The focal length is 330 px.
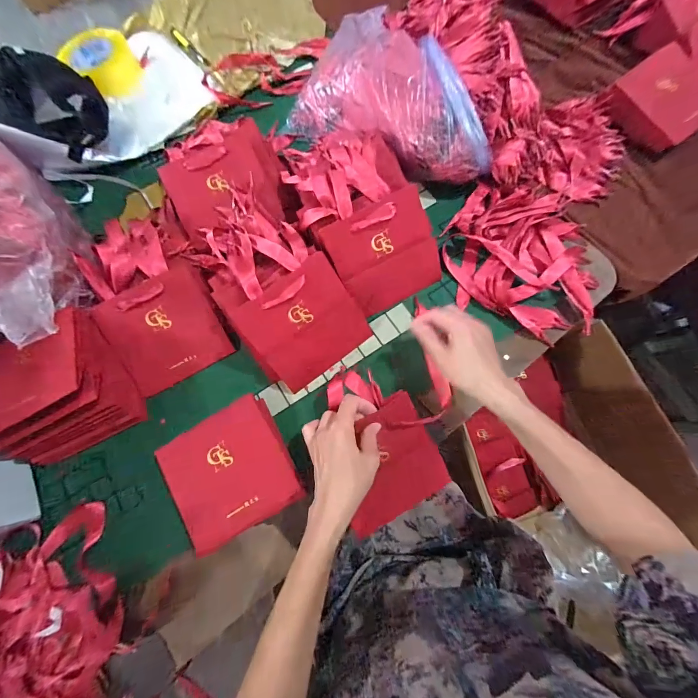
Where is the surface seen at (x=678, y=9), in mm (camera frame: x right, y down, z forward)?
(550, -566, 552)

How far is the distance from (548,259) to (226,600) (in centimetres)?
61.6

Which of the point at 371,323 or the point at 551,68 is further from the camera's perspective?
the point at 551,68

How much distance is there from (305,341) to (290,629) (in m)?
0.299

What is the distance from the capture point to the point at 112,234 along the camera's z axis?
1.533 feet

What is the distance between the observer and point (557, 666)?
0.265m

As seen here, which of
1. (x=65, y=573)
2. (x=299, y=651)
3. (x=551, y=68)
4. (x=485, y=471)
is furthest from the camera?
(x=485, y=471)

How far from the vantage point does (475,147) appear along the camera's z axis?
0.475m

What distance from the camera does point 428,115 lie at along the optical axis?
1.553 feet

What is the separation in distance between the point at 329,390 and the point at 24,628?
1.412ft

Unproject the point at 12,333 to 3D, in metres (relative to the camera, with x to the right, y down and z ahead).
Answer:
(-0.334, -0.015, 0.329)

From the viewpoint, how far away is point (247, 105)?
60.3 centimetres

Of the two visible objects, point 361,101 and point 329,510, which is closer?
point 329,510

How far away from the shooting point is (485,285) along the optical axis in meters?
0.455

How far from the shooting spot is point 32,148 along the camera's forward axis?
1.694 ft

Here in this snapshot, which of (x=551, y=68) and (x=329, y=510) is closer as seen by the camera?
(x=329, y=510)

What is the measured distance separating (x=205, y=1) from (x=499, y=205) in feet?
2.333

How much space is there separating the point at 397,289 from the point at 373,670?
1.375 feet

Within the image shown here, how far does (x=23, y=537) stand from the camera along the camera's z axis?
40.2 centimetres

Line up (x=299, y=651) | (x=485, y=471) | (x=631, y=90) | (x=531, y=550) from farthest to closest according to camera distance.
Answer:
(x=485, y=471)
(x=631, y=90)
(x=531, y=550)
(x=299, y=651)

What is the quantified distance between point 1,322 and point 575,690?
0.575 m

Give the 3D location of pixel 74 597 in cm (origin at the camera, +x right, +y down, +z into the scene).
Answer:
(-32.3, 29.1, 38.8)

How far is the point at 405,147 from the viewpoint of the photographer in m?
0.497
